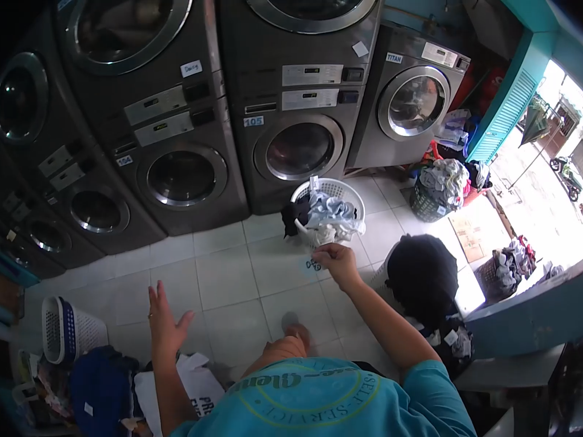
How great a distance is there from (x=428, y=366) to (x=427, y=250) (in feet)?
2.71

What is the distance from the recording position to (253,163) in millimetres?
1270

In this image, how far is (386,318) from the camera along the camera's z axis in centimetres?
36.2

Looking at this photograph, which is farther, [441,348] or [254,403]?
[441,348]

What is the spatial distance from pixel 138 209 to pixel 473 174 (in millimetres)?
2691

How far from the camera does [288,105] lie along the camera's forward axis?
97.8 centimetres

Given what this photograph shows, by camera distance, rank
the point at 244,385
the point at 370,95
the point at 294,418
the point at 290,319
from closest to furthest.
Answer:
the point at 294,418 < the point at 244,385 < the point at 370,95 < the point at 290,319

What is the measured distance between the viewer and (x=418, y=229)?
68.83 inches

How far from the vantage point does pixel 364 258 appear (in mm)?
1523

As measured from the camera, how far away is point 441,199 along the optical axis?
149.9cm

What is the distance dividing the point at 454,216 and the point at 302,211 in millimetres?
1759

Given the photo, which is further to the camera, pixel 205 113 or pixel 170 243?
pixel 170 243

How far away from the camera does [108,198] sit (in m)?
1.09

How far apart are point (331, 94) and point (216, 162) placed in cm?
71.8

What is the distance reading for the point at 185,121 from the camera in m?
0.89

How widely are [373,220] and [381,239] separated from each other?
181 millimetres

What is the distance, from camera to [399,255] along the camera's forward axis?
1032 mm

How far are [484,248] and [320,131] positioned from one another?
197.7cm

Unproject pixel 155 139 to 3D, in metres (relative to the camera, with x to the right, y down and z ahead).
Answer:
(-0.663, -0.397, 0.896)

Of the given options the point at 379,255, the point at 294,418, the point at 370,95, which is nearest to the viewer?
the point at 294,418

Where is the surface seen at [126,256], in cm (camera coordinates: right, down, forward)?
(-155.0, 31.8, 165.7)

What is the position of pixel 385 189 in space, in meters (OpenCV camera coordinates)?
(0.863, -0.278, 1.921)

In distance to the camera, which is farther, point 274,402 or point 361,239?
point 361,239
